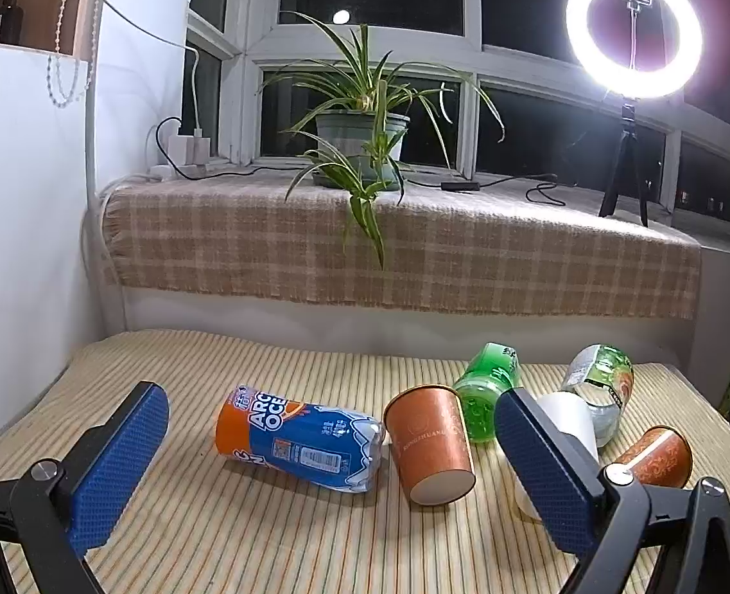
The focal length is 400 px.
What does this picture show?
A two-jawed gripper reaches over a striped surface where several cups and bottles lie, in front of a window ledge.

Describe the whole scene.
Paper cups and plastic bottles lie on a striped cloth, with the blue-padded jaws of a gripper in the foreground. Behind them, a ledge draped in checked fabric holds a potted plant with long, thin leaves and a lit ring light on a tripod. The windows beyond are dark, as if it is night outside.

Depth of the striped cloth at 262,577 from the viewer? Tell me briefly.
Approximately 0.198 m.

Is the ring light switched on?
Yes, it's glowing.

